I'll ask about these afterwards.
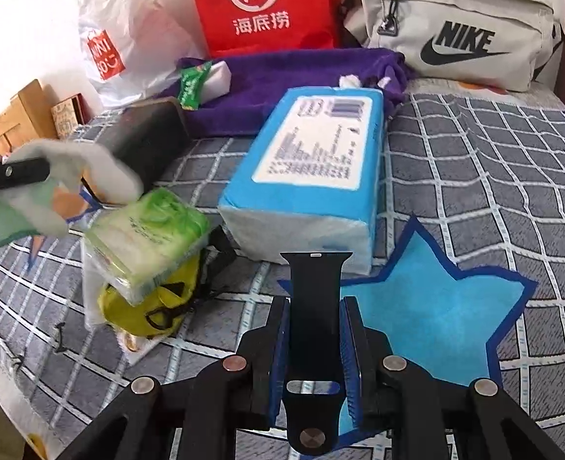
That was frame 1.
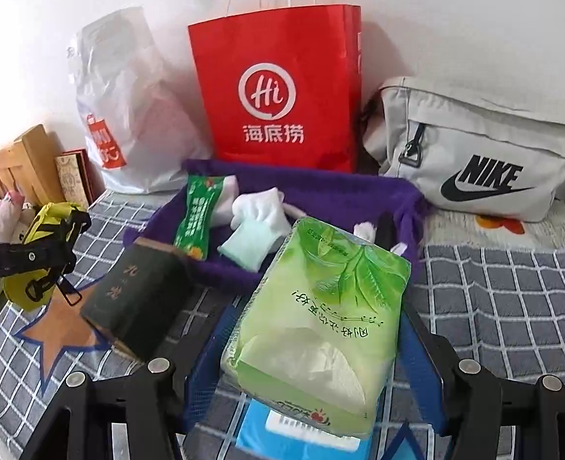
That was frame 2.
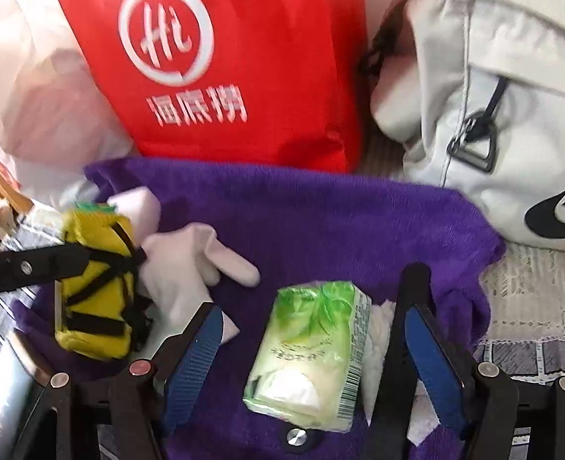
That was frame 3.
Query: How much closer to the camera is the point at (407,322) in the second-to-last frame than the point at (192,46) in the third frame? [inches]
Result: 2.7 inches
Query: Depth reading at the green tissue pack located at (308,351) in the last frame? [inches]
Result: 5.4 inches
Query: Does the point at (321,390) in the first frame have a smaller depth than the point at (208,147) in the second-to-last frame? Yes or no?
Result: yes
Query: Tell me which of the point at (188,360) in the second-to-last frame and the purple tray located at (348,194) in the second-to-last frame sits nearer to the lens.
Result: the point at (188,360) in the second-to-last frame
